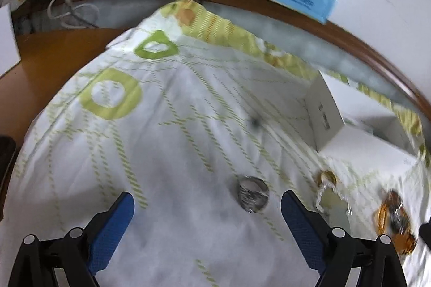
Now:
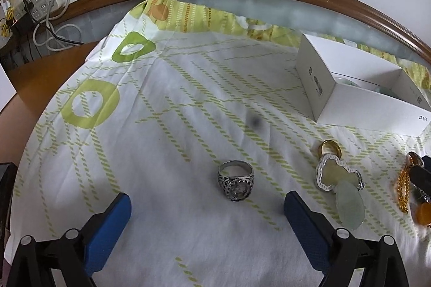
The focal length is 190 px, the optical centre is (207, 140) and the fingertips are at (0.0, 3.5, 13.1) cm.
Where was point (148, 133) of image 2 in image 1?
[171, 138]
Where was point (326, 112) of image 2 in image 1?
[329, 146]
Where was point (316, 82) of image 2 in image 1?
[324, 118]
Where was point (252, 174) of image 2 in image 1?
[268, 191]
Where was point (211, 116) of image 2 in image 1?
[232, 132]
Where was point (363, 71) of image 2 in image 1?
[362, 112]
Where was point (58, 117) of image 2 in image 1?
[75, 100]
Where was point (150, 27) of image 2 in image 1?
[175, 29]
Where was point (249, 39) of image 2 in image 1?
[265, 62]
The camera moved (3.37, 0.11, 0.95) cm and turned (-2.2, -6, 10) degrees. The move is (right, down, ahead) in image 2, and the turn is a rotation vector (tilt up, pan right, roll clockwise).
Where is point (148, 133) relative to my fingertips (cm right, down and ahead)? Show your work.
In image 1: (171, 138)
Lens distortion: small
Without the rotation = (171, 138) rotated by (2.2, 6, -10) degrees = (191, 135)
Shift in x = 191 - 148 = 43 px
Pixels from centre = 191 - 207 = -16 px
Depth = (focal length * move right - pixels from centre * move ahead) / shift = (190 * 3.37 - (-16) * 0.95) / 43 = (640.3 - (-15.2)) / 43 = 655.5 / 43 = 15.2 cm
Right of the camera ≈ -4.9 cm
Down from the camera ≈ -0.5 cm
From the fingertips = (right, down, depth) - fingertips = (-4.9, -0.5, 15.2) - (0.0, 3.5, 13.1) = (-4.9, -4.0, 2.1) cm
Is that point where the fingertips would close? no
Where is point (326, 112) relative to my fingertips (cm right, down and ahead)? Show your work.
In image 1: (329, 146)
Lens distortion: too large to triangulate
Estimated depth ≈ 13.8 cm
Right of the camera ≈ 10.1 cm
Down from the camera ≈ -2.3 cm
From the fingertips = (right, down, depth) - fingertips = (10.1, -2.3, 13.8) - (0.0, 3.5, 13.1) = (10.1, -5.8, 0.7) cm
Is that point where the fingertips would close? no
